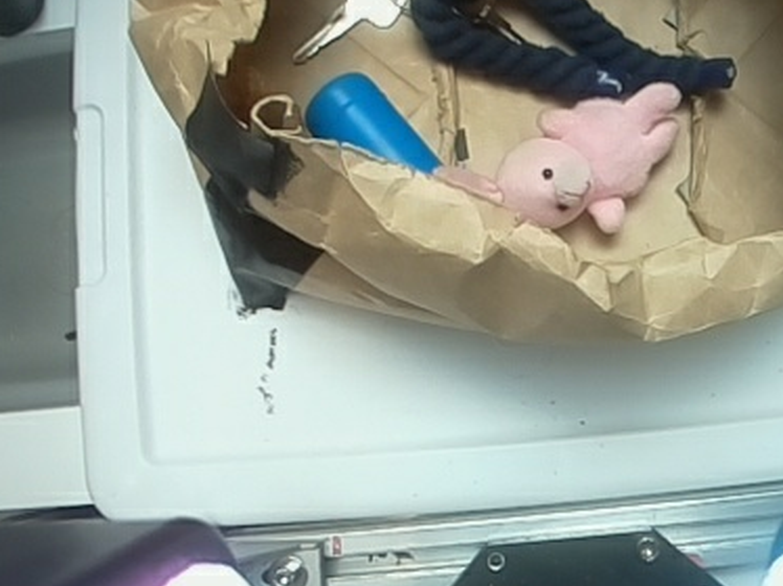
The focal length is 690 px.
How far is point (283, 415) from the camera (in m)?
0.304
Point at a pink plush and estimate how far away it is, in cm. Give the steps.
Position in the image: (593, 160)
Edges: (553, 110), (579, 214)
Size in pixels = √((579 - 553)² + (214 - 110)²) = 107 px
Physical size ≈ 4.4 cm
Depth = focal length × physical size / size in pixels = 690 × 4.4 / 107 = 28.4 cm
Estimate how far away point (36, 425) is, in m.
0.325
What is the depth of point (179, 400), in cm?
30.6
